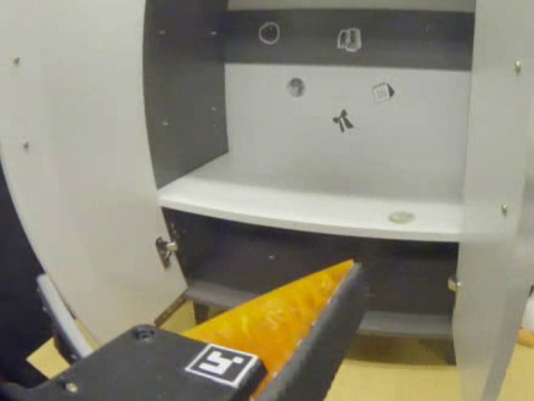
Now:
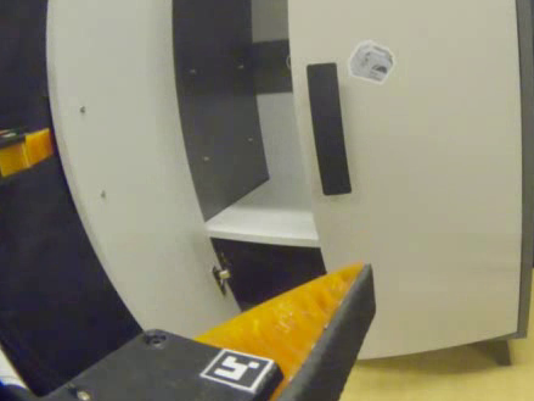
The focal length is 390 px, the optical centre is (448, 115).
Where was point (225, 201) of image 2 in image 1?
[180, 170]
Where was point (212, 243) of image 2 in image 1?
[162, 212]
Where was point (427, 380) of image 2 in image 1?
[371, 375]
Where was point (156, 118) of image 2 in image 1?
[119, 78]
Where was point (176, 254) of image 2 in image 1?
[117, 219]
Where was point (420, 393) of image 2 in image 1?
[362, 387]
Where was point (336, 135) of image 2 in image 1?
moved
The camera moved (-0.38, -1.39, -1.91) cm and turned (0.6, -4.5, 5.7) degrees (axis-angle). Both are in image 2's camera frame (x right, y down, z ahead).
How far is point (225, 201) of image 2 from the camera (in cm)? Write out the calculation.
In image 1: (180, 170)
Lens distortion: too large to triangulate
Depth by eye ≈ 60.0 cm
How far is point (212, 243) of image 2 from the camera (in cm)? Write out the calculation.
In image 1: (162, 212)
Lens distortion: too large to triangulate
Depth by eye ≈ 53.4 cm
